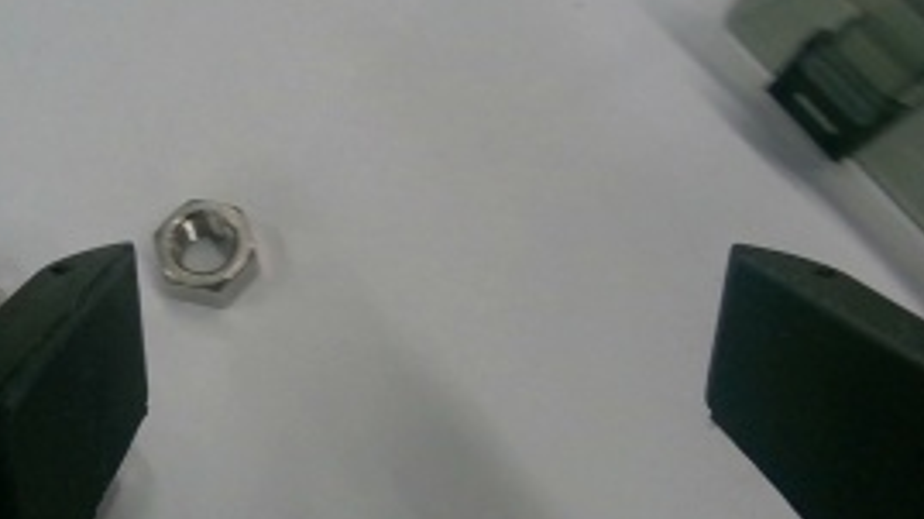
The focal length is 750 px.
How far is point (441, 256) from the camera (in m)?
0.178
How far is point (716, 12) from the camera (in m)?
0.209
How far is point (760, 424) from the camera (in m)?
0.090
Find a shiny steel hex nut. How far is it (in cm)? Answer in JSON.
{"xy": [204, 238], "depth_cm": 17.8}
